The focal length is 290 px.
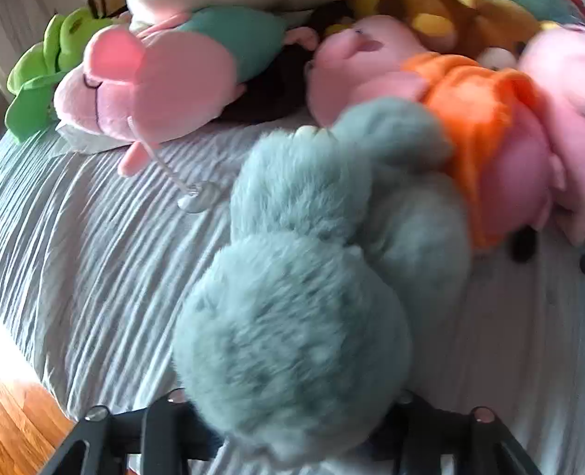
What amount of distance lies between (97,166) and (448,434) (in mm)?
373

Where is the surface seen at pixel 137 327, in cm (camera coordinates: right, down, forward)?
(-11.5, 6.4, 18.2)

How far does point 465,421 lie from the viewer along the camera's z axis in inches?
2.42

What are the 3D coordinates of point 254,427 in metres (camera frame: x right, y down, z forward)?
(-0.009, 0.046, 0.058)

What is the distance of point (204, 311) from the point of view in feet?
0.238

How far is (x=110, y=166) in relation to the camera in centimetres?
26.8

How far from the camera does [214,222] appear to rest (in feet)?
0.723

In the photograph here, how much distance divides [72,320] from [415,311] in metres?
0.258

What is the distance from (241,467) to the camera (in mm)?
137

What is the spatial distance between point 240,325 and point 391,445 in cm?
6.0

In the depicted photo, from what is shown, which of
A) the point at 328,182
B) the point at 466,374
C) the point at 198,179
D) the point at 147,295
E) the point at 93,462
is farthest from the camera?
the point at 198,179

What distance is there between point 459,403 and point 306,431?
0.153m

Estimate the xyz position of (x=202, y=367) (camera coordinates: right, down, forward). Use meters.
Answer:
(-0.024, 0.034, 0.067)

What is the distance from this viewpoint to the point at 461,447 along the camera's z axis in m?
0.056

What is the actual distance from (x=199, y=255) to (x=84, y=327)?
12.1cm

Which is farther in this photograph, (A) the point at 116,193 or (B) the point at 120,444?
(A) the point at 116,193

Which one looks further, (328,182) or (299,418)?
(328,182)

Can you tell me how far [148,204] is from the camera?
0.236 metres

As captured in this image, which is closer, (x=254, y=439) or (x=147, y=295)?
(x=254, y=439)

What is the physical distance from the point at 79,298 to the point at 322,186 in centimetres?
23.4

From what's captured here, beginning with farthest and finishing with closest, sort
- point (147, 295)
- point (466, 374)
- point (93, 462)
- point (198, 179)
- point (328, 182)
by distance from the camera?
point (198, 179) → point (147, 295) → point (466, 374) → point (328, 182) → point (93, 462)

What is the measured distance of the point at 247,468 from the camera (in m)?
0.136

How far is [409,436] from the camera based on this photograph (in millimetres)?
56
